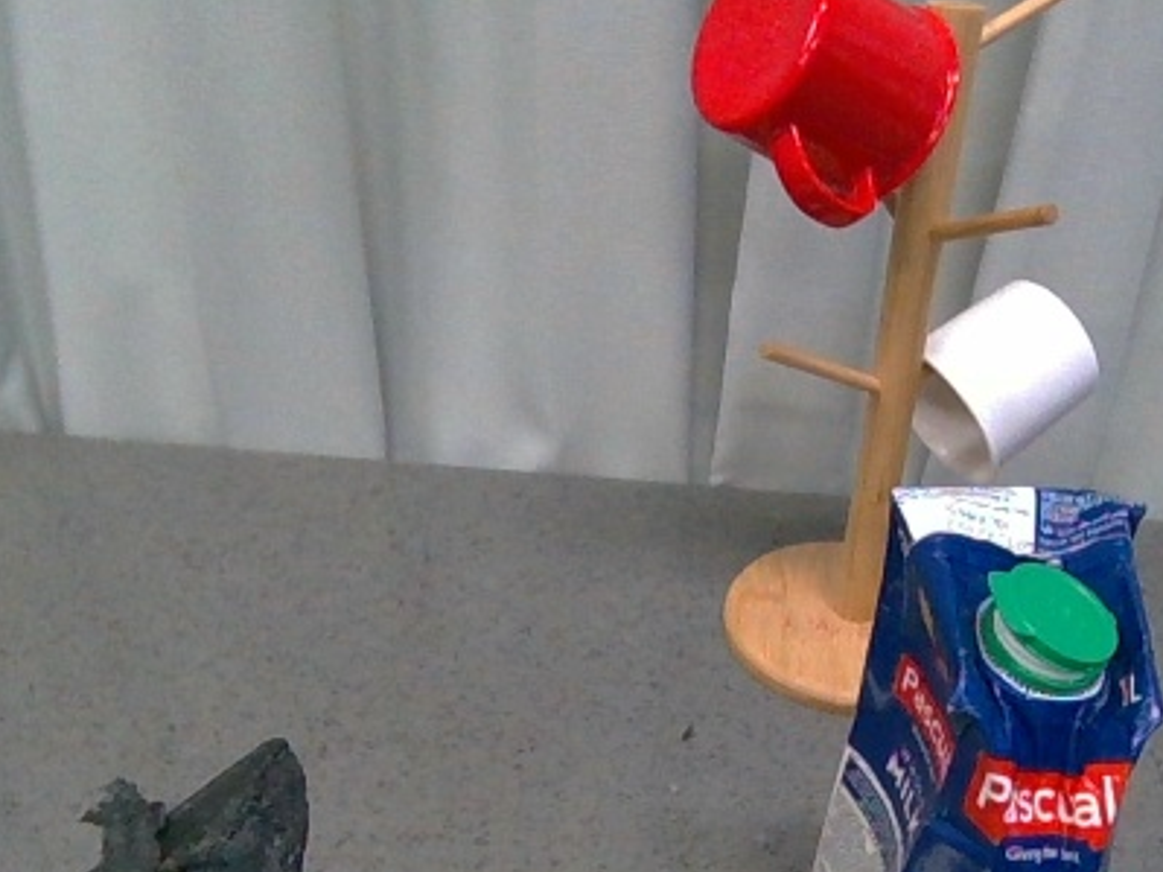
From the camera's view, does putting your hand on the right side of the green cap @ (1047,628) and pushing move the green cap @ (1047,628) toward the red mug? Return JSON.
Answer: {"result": "yes"}
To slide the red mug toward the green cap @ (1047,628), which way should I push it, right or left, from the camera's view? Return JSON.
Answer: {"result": "right"}
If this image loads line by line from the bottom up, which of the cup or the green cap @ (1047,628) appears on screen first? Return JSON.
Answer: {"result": "the green cap"}
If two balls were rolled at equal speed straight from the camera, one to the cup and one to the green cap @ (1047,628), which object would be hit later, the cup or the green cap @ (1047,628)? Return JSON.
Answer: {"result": "the cup"}
